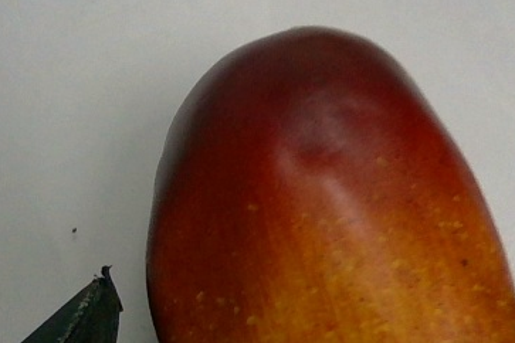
- Sideways adjustment for the mango (cm)?
- 0.3 cm left
- please estimate depth for the mango
(in cm)
- 7.6 cm
